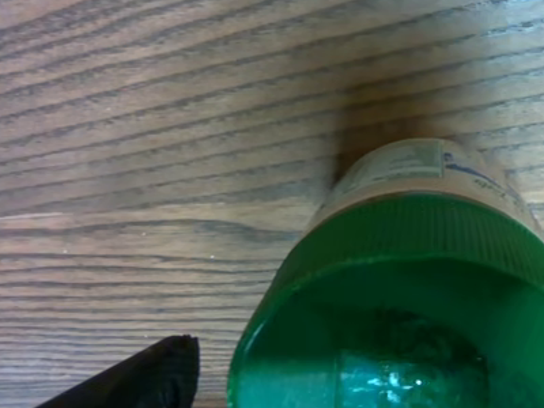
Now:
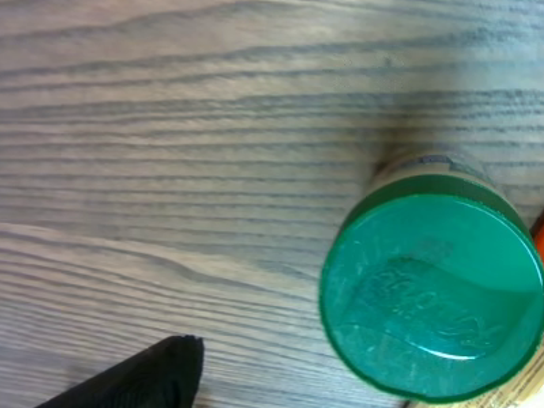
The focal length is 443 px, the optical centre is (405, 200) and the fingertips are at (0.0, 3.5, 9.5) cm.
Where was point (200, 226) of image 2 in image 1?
[252, 162]
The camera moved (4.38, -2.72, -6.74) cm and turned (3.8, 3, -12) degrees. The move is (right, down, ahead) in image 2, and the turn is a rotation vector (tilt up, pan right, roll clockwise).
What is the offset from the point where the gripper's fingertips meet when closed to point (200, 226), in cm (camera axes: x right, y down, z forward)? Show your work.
Same point in image 1: (252, 162)
Lens distortion: small
Corrected for the turn = (252, 162) rotated by (-3.8, -3, 12) degrees = (235, 157)
Disparity in y = 157 - 226 = -69 px
Pixels from centre = 157 - 200 = -43 px
Depth = (focal length * move down - pixels from centre * move ahead) / disparity = (443 * (-2.72) - (-43) * (-6.74)) / (-69) = (-1204.96 - 289.82) / (-69) = -1494.78 / (-69) = 21.7 cm
Right of the camera = (x - centre x) * depth / focal length = (200 - 405) * 21.7 / 443 = -10.0 cm
Down from the camera = (y - centre y) * depth / focal length = (226 - 200) * 21.7 / 443 = 1.3 cm
Offset = (right, down, depth) - fingertips = (-10.0, 1.3, 21.7) - (0.0, 3.5, 9.5) = (-10.0, -2.2, 12.2) cm
Would closing now pinch that exact spot? no
